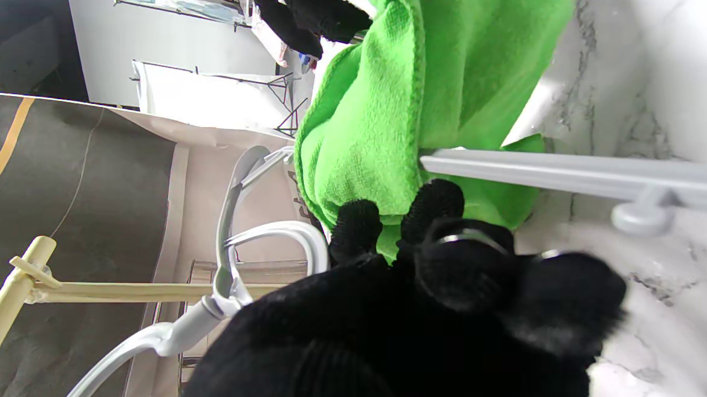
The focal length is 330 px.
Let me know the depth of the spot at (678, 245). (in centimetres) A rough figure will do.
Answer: About 17 centimetres
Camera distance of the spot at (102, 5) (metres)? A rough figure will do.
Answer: About 3.47 metres
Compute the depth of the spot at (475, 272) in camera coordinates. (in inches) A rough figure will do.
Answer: About 3 inches
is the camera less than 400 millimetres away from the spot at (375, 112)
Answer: Yes
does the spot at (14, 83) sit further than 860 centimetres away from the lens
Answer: No
